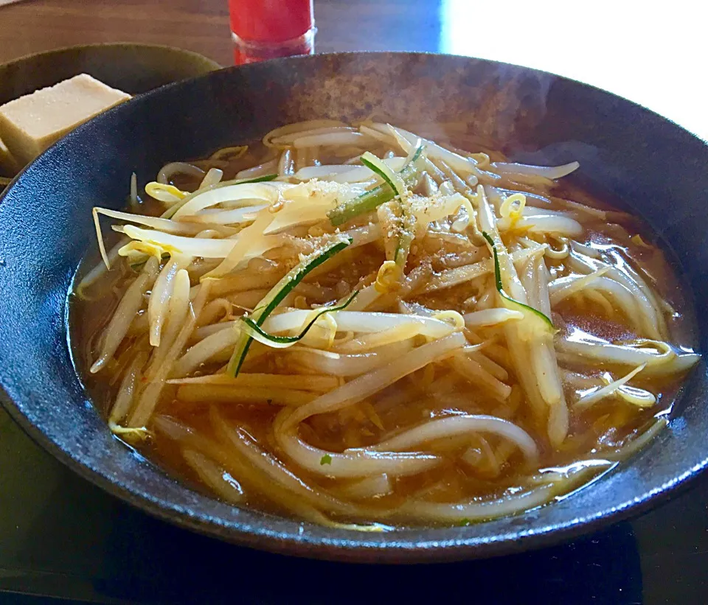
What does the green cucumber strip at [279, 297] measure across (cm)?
0.4 cm
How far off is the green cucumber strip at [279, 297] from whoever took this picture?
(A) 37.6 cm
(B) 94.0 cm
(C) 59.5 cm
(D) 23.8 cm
D
